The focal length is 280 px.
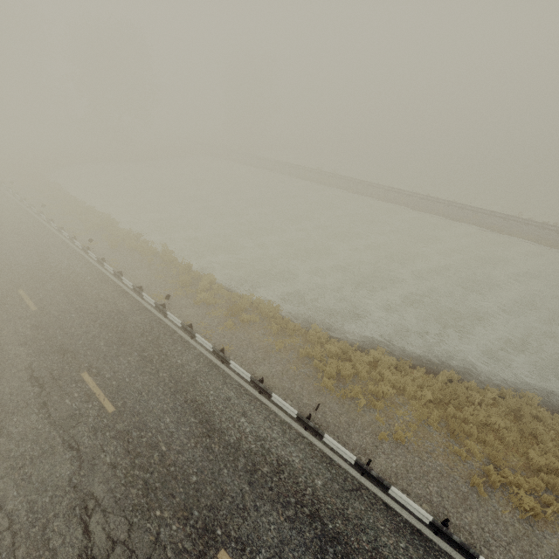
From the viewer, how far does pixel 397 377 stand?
36.2ft

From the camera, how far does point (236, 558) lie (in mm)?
6340

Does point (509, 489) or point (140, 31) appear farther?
point (140, 31)

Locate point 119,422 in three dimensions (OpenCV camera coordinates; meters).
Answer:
(-5.00, 4.45, 8.72)

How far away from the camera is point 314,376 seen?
36.3 ft

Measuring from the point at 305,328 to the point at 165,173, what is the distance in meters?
34.7

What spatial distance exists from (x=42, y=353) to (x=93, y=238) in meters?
11.4

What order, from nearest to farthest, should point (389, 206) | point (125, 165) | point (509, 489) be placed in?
point (509, 489), point (389, 206), point (125, 165)

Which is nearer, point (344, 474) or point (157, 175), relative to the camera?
point (344, 474)

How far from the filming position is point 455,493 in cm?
802

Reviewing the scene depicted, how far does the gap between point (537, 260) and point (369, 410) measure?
23.3m

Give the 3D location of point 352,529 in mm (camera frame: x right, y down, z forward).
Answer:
(1818, 6239, 6969)

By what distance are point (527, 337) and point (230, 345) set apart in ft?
50.8

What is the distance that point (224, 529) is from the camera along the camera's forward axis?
6.75 meters

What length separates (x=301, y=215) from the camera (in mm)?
28953

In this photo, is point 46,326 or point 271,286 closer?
point 46,326

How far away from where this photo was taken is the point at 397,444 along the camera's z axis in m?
9.07

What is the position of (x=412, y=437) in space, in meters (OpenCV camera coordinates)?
(4.43, 5.24, 9.29)

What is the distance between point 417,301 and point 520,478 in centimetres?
989

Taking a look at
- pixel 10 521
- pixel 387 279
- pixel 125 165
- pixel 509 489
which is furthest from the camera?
pixel 125 165
